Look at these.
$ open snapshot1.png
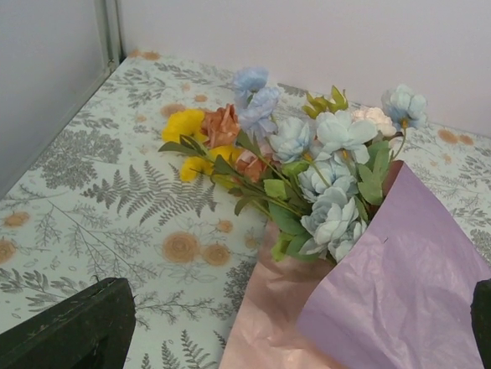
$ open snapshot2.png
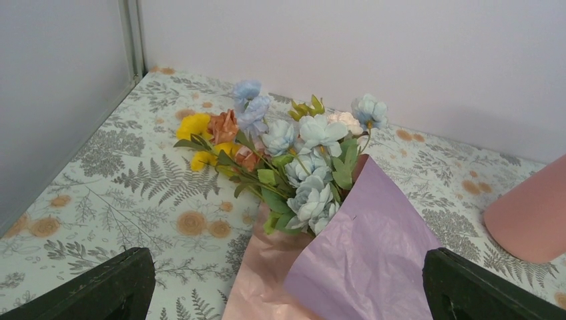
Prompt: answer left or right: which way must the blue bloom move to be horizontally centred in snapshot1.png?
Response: Left.

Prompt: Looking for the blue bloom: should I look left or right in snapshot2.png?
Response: Right.

